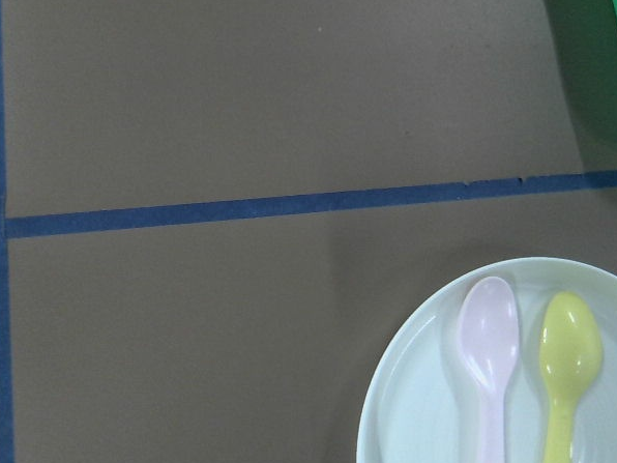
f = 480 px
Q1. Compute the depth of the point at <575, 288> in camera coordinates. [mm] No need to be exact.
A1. 244 mm

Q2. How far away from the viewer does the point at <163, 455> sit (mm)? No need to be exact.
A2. 227 mm

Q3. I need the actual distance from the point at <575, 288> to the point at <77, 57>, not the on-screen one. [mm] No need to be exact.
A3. 278 mm

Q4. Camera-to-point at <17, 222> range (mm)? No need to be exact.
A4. 231 mm

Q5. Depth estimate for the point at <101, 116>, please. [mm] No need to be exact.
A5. 241 mm

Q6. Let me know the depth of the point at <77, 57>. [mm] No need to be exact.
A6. 242 mm

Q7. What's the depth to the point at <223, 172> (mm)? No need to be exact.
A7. 244 mm

